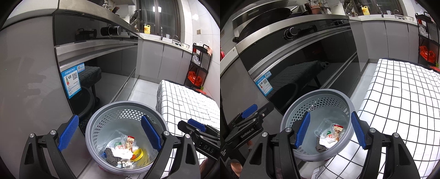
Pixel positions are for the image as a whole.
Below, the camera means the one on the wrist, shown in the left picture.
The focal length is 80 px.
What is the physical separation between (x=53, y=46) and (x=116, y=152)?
0.442m

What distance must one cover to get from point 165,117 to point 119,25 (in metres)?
0.436

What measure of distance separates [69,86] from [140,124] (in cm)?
32.8

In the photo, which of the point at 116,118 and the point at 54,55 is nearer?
the point at 54,55

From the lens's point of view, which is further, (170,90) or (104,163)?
(170,90)

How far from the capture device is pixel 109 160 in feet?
0.991

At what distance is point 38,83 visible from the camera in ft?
0.348

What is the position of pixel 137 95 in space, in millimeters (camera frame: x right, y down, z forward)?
(375, 40, 1122)

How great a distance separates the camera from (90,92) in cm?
26.8

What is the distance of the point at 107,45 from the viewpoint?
28.3cm

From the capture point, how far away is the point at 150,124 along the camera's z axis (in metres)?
0.082

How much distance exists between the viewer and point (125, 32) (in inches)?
15.06

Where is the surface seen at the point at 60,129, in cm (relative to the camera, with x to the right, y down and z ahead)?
(-5.2, 3.9, 7.1)

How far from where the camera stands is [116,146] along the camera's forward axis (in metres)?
0.381

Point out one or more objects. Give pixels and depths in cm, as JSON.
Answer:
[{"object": "bin", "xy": [90, 132], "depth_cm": 23.2}]

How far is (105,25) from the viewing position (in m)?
0.222

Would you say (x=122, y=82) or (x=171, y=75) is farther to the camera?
(x=171, y=75)

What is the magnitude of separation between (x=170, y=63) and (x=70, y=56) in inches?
58.20
